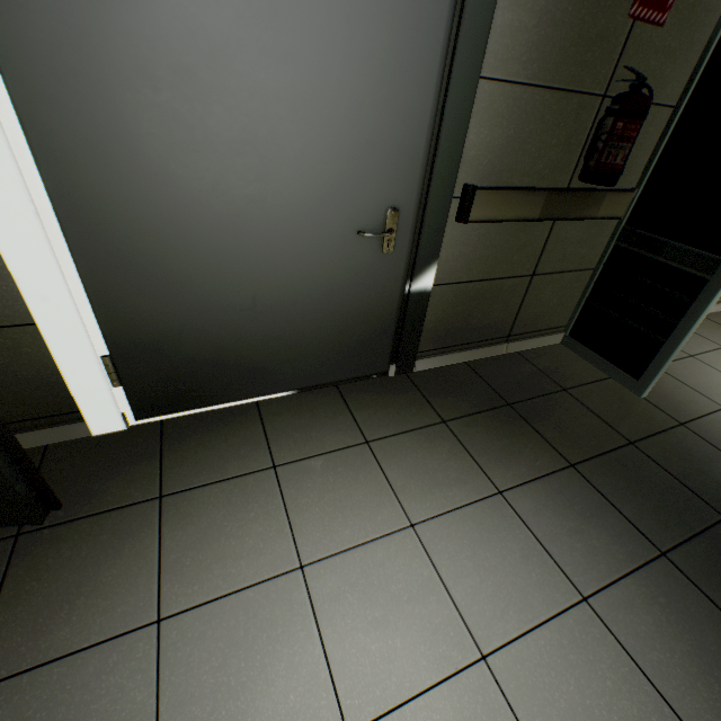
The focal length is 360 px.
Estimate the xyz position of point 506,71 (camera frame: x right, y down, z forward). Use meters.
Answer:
(0.65, -1.28, 1.60)

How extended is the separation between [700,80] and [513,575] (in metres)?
2.77

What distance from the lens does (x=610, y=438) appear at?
7.07 ft

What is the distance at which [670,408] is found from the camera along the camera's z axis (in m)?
2.45

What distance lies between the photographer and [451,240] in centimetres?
201

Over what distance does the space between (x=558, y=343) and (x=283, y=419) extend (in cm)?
236

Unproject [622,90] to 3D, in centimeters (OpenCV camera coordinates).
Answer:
(137, -141, 189)

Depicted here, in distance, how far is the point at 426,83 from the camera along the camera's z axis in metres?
1.49

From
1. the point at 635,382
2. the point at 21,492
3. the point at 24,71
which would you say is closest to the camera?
the point at 24,71

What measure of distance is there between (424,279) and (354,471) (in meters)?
1.13

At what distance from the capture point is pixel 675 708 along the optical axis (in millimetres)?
1176

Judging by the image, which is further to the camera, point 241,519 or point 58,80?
point 241,519

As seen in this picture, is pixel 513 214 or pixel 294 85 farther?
pixel 513 214

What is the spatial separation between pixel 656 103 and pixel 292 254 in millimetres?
2207

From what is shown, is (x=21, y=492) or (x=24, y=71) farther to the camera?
(x=21, y=492)

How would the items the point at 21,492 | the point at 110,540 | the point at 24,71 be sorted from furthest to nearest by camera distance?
the point at 110,540 > the point at 21,492 > the point at 24,71

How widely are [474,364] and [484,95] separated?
162cm

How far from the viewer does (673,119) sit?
209 centimetres

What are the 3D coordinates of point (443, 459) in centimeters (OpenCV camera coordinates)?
(44, 52, 191)

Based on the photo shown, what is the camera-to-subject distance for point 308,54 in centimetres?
129

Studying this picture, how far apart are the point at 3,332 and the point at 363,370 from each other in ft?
5.56

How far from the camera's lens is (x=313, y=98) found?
137cm

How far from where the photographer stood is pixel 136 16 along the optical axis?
3.55 ft
